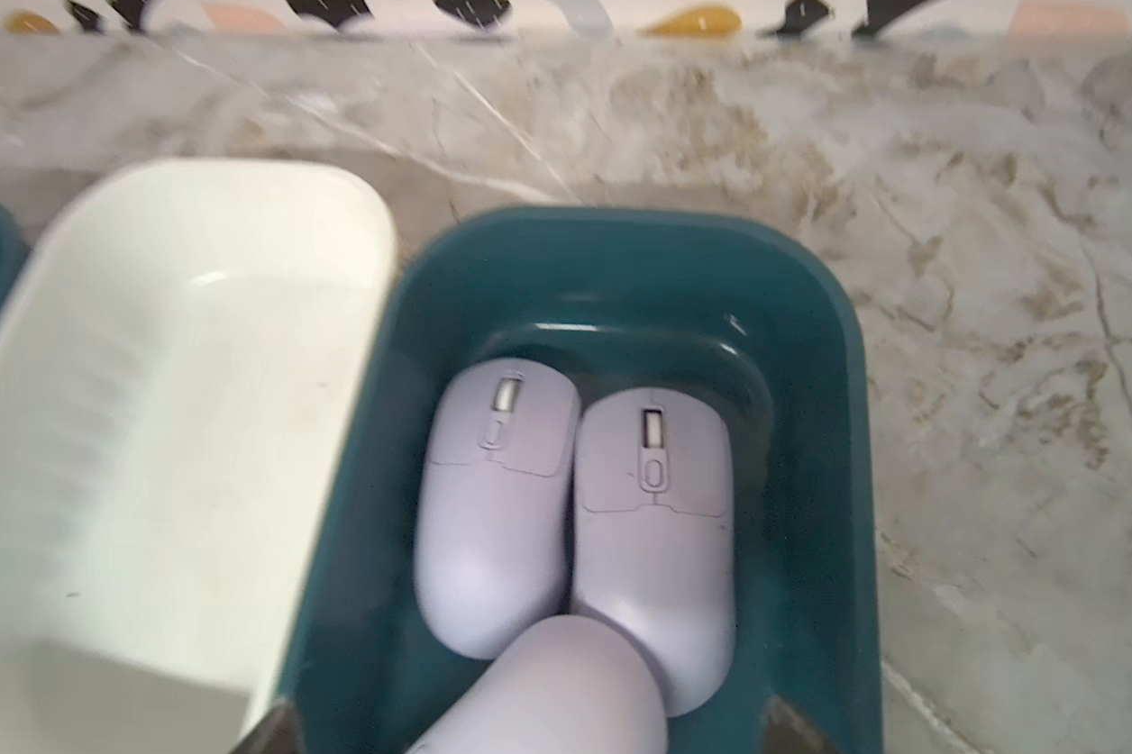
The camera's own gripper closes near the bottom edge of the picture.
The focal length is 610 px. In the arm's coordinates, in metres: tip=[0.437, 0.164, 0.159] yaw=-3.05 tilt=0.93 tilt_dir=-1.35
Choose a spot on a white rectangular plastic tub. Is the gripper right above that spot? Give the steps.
White rectangular plastic tub: at (51, 664)
Going straight down, the gripper lands at: (589, 726)
Offset right in the image: about -0.226 m
Offset up in the image: about 0.018 m
Image right, in the arm's axes = (cos(yaw), sin(yaw)) = (cos(-3.05), sin(-3.05)) = (-0.996, -0.091)
Image up, in the arm's axes = (-sin(yaw), cos(yaw)) = (0.091, -0.996)
Move = offset right * image right + offset up * image up = -0.226 * (-0.996, -0.091) + 0.018 * (0.091, -0.996) = (0.227, 0.003) m
Goal = tip + move = (0.437, 0.164) + (0.227, 0.003) = (0.664, 0.167) m
Length of the move = sqrt(0.227^2 + 0.003^2) = 0.227 m
Lined up (within 0.02 m)? 0.227 >= 0.02, so no
